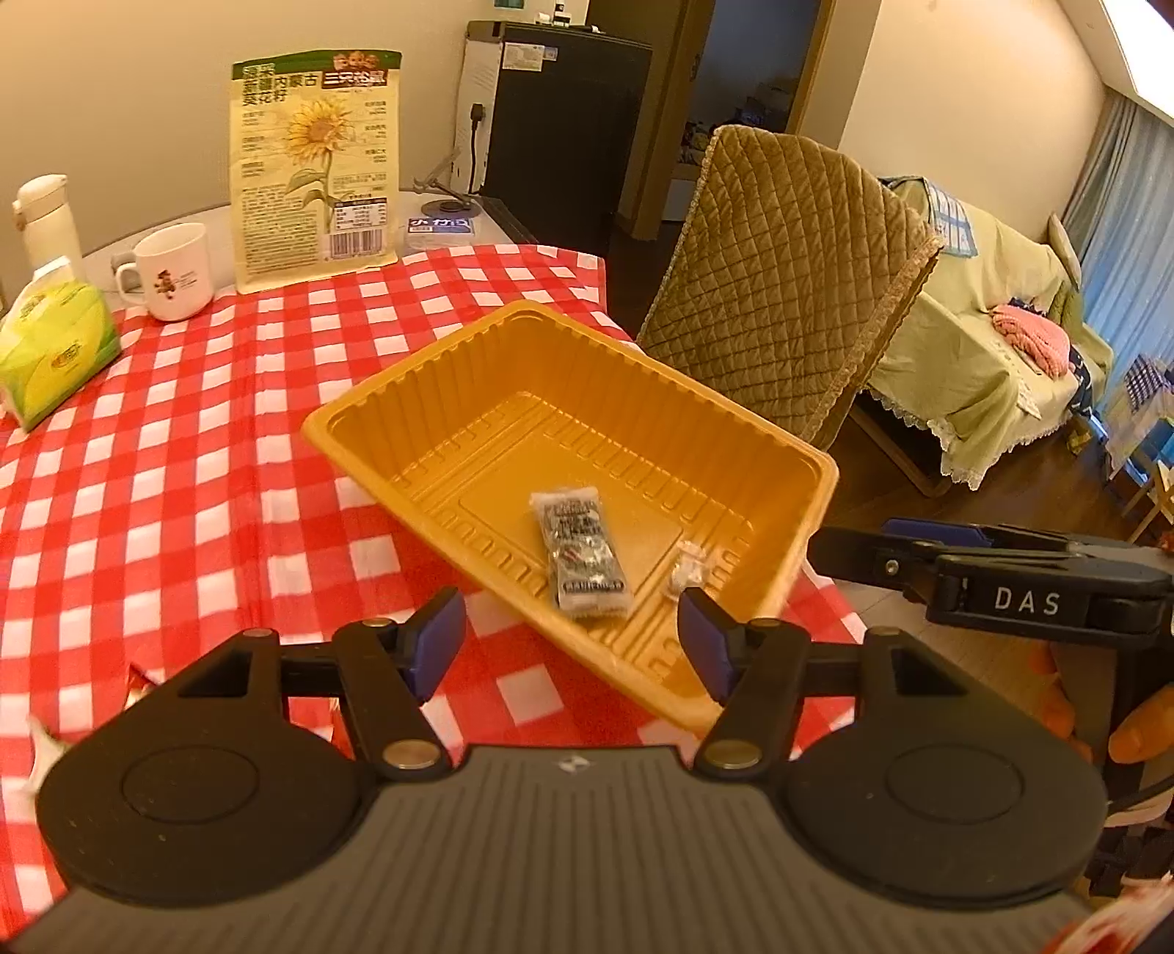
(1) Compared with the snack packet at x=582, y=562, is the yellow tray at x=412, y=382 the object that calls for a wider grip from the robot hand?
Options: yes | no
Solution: yes
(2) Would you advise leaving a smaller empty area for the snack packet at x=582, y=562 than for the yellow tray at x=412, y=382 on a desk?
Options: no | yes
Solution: yes
